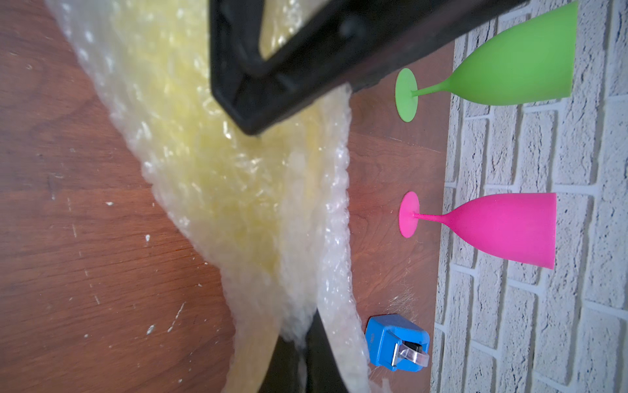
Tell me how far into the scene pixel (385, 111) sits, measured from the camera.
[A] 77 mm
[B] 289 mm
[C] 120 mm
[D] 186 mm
B
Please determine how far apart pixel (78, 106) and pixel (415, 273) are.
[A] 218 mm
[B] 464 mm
B
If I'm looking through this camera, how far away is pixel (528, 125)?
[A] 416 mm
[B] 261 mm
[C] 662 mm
A
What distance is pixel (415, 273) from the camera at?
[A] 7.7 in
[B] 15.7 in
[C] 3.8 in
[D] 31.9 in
B
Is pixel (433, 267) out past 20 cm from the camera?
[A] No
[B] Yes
B
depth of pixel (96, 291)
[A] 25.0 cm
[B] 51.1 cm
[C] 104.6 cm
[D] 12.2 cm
D
